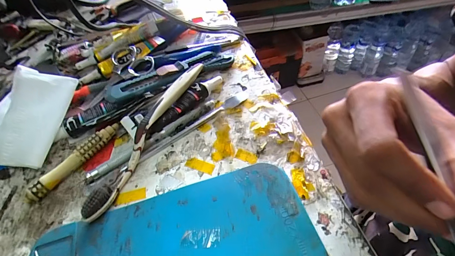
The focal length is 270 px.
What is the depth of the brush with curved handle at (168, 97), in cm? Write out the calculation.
Edge pixels: (198, 63), (85, 221)
Actual span parallel to the image plane ≈ 17.5 cm
Span in the image = sqrt((198 - 85)^2 + (221 - 63)^2) = 194 px
Depth = focal length * actual span / span in the image = 270 * 17.5 / 194 = 24.4 cm
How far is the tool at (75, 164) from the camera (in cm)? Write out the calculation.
Edge pixels: (27, 200), (118, 123)
Actual span parallel to the image plane ≈ 10.5 cm
Span in the image = sqrt((118 - 27)^2 + (200 - 123)^2) = 119 px
Depth = focal length * actual span / span in the image = 270 * 10.5 / 119 = 23.8 cm
